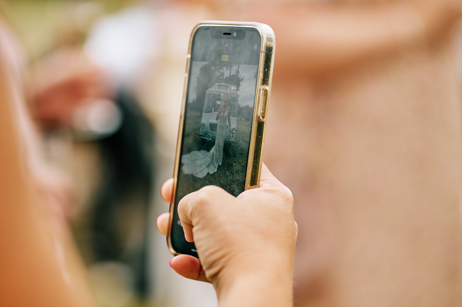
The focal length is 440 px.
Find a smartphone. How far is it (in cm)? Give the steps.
Position in the image: (222, 113)
Edge pixels: (189, 253), (242, 23)
Apparent span = √((242 - 189)² + (253 - 23)²) = 236 px
Actual span ≈ 15.3 cm
Distance = focal length × actual span / apparent span = 440 × 15.3 / 236 = 28.5 cm
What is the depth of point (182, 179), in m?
0.312
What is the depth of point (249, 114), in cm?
26.8
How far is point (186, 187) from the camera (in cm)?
30.9
